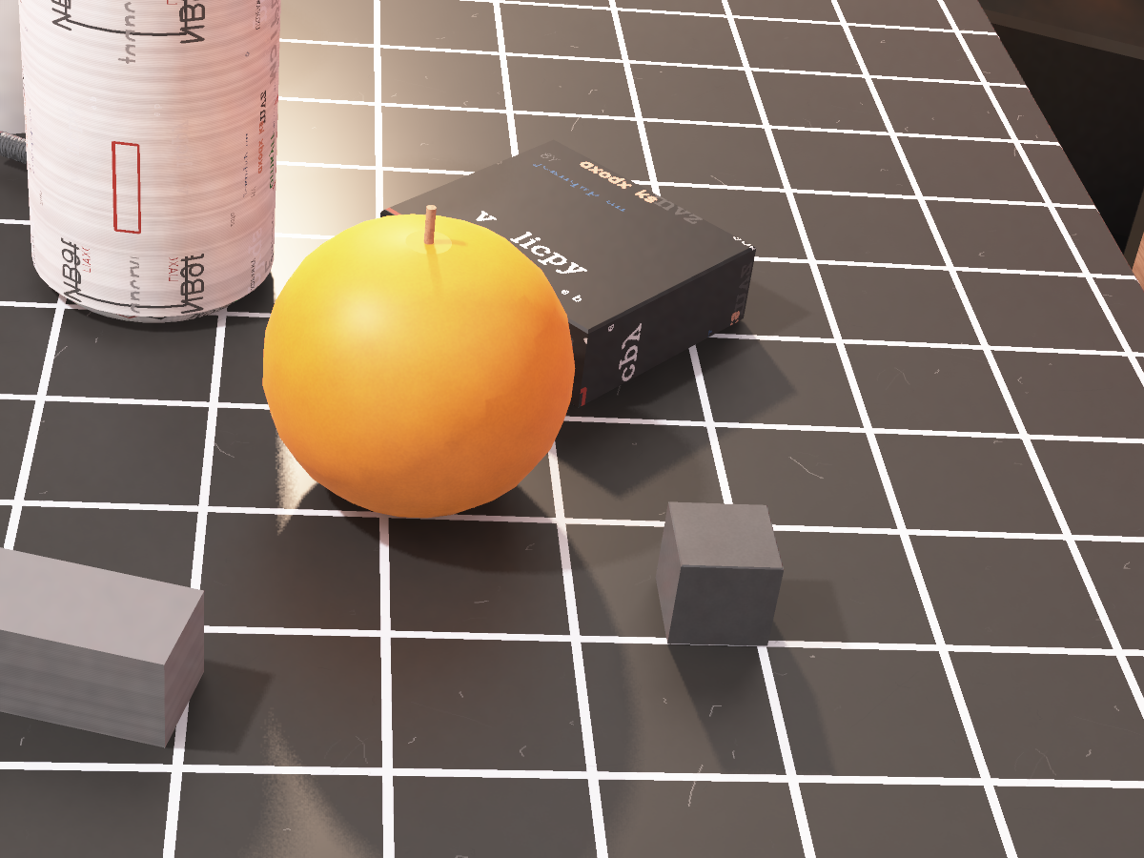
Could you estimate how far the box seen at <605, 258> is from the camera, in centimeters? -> 62.4
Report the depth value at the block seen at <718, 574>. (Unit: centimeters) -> 51.4
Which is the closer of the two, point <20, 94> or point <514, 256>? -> point <514, 256>
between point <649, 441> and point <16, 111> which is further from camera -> point <16, 111>
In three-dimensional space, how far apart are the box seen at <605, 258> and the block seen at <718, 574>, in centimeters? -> 14.3
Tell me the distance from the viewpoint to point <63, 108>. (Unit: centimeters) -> 57.8
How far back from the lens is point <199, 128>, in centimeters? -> 58.0
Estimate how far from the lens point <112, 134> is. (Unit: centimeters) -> 57.6
